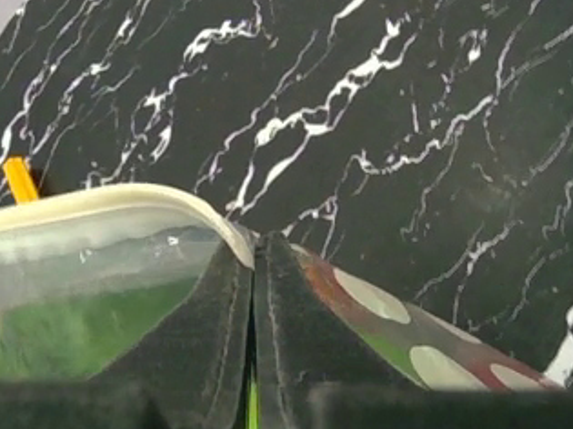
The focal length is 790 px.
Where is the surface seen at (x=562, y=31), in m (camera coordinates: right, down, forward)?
(0.136, -0.090, 0.384)

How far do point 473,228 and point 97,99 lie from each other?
1.058ft

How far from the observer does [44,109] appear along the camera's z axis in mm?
619

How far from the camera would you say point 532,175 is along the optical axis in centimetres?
37.0

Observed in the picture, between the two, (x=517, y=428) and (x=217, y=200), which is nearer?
(x=517, y=428)

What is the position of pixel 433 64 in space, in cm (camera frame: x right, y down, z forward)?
(7.9, -8.1, 42.1)

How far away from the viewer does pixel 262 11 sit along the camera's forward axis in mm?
513

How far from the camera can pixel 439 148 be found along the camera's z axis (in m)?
0.402

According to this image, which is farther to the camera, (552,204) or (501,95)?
(501,95)

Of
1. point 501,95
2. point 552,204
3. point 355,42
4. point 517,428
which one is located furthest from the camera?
point 355,42

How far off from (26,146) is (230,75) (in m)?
0.204

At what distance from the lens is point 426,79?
421 mm

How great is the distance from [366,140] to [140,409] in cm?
39.7

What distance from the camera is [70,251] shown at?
7.18 inches

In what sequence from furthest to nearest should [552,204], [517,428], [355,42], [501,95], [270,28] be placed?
[270,28]
[355,42]
[501,95]
[552,204]
[517,428]

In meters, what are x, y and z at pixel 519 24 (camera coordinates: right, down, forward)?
(0.119, -0.097, 0.399)

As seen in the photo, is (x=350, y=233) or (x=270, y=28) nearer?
(x=350, y=233)

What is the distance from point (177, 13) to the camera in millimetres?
564

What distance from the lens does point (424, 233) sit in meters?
0.392

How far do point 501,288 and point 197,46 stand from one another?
0.921ft

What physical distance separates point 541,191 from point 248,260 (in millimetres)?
268

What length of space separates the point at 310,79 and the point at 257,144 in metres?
0.051

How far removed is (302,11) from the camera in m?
0.490
